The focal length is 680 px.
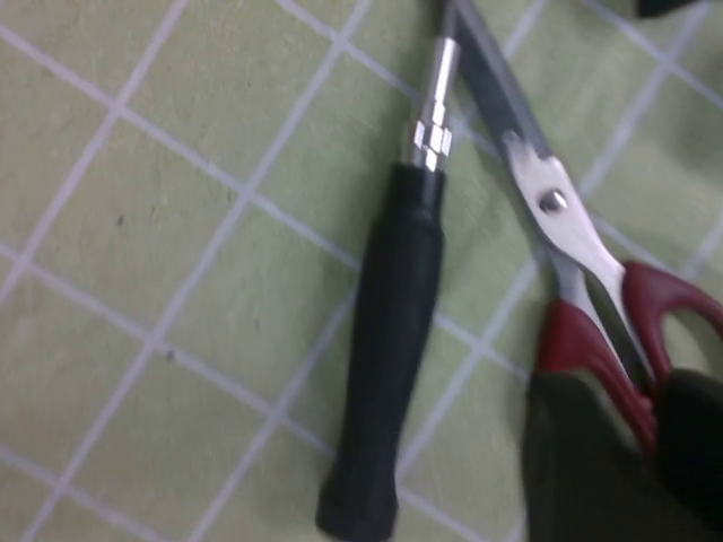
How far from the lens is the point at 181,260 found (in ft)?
0.630

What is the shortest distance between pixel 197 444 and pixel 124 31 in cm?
11.8

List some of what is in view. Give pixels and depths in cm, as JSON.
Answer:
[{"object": "scissors", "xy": [586, 282], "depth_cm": 19.4}, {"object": "black-handled screwdriver", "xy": [390, 374], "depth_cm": 18.5}]

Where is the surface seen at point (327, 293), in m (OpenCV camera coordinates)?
(-0.009, 0.004, 0.194)

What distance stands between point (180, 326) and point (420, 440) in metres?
0.077

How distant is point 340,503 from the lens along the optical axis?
193 mm

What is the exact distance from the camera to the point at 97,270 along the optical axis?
0.192 metres

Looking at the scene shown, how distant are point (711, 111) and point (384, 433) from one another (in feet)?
0.423

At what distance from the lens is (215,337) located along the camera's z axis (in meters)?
0.195

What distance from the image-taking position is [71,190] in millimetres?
190

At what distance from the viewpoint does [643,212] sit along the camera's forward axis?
0.197 metres

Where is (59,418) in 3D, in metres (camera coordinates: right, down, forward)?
(-0.086, 0.040, 0.199)

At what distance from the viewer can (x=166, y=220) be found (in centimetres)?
19.1

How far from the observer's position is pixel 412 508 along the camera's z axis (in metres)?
0.205

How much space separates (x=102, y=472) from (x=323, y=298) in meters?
0.084
